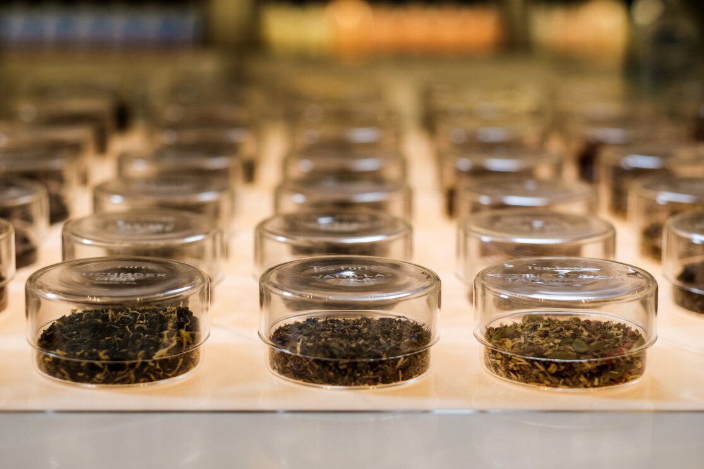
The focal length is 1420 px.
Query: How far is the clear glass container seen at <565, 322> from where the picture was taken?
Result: 745 mm
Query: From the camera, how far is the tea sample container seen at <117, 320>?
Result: 736 mm
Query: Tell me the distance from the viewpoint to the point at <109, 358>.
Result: 726 mm
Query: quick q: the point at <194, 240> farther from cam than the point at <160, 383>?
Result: yes
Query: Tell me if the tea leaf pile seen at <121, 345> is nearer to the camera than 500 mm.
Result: no
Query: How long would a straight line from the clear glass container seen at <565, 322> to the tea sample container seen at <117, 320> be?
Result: 234 mm
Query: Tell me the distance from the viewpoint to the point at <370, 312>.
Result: 748 mm
